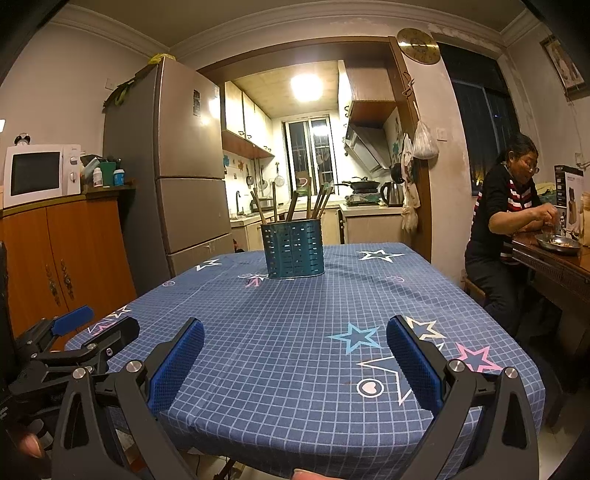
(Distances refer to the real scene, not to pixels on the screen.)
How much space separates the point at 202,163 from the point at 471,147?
5.854 ft

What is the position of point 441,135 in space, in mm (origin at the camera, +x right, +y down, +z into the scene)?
(971, -764, 1121)

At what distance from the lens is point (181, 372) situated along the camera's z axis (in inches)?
3.27

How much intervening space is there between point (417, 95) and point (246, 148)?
2180 millimetres

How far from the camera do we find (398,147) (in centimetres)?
170.9

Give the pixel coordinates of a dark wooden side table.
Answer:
(553,266)

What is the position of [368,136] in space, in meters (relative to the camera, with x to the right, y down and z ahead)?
(0.749, -1.156, 1.998)

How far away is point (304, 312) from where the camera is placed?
1.247 ft

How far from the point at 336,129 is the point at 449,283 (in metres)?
3.506

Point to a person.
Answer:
[505, 222]

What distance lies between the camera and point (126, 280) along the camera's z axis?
2.890 ft

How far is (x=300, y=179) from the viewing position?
352.6 cm

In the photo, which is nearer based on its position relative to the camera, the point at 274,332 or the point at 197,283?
the point at 274,332

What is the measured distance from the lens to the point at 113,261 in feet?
2.639

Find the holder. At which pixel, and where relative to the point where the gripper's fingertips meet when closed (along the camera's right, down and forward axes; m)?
[293,248], offset (-0.002, -0.044, 0.420)

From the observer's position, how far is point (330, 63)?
169.8 centimetres

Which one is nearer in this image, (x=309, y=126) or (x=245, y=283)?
(x=245, y=283)

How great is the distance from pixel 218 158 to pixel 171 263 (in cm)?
71.9

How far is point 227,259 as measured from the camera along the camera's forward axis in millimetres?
866

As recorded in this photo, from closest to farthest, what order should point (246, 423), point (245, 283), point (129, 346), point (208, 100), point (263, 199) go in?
point (246, 423)
point (129, 346)
point (245, 283)
point (208, 100)
point (263, 199)
